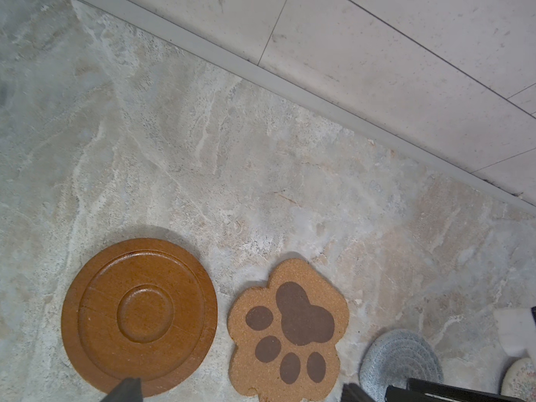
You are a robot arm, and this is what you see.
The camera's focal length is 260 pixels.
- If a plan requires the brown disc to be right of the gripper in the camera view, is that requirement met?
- no
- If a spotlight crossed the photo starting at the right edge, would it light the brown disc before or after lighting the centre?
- after
